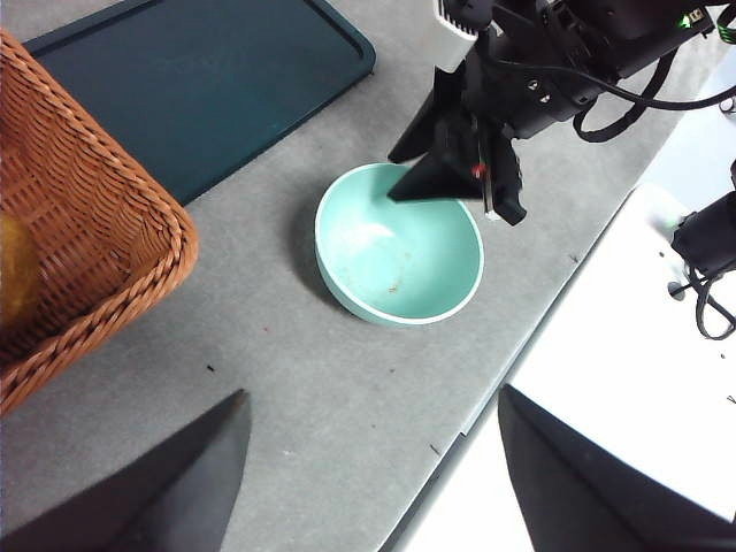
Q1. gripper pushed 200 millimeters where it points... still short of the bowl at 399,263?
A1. Yes

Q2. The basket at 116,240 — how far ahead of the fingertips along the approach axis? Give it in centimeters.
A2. Around 21.1 centimeters

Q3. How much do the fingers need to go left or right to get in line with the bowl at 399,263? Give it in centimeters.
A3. Right 1.7 centimeters

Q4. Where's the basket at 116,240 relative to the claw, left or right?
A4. Left

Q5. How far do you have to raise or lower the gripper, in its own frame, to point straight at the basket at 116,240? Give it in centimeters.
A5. Down 2.3 centimeters

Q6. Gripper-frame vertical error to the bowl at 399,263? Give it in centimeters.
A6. Down 6.2 centimeters

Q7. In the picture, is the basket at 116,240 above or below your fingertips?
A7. Above

